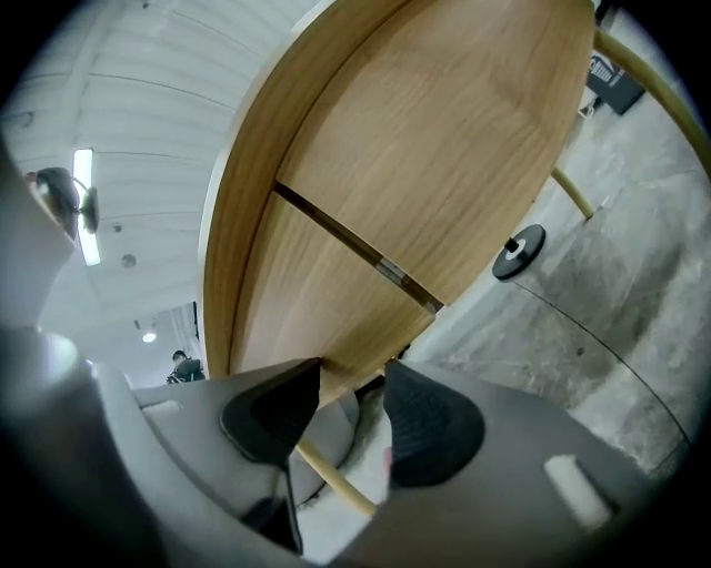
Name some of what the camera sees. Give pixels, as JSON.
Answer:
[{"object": "black disc", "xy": [523, 254]}, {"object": "drawer panel", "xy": [332, 311]}]

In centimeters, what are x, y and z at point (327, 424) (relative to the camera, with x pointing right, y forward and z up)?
(-7.9, 46.8, -50.6)

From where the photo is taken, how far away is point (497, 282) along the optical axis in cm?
56.7

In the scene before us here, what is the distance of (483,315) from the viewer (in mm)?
513

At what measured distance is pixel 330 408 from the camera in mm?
517

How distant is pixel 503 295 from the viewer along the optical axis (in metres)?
0.471

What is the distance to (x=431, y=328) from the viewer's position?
0.895 meters

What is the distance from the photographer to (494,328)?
408 millimetres

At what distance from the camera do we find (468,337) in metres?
0.511

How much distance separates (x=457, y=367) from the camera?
446 millimetres
